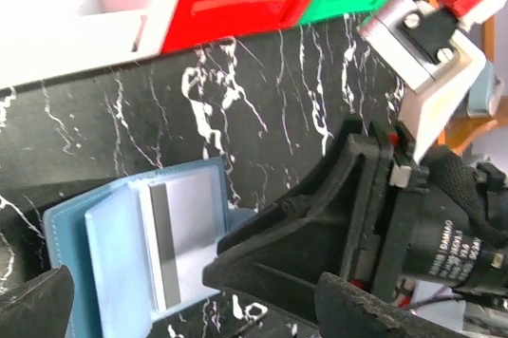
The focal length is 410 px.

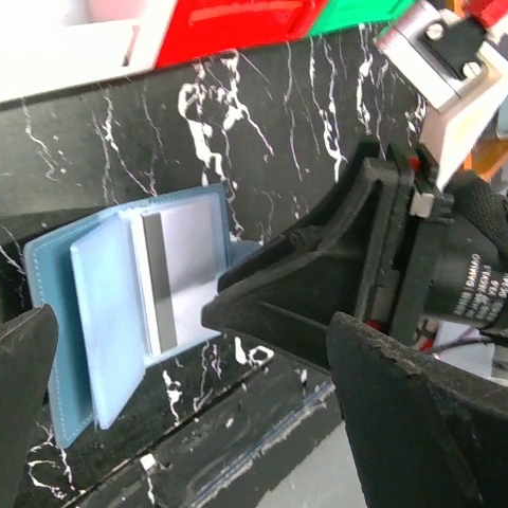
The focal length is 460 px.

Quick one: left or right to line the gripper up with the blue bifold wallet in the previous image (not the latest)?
left
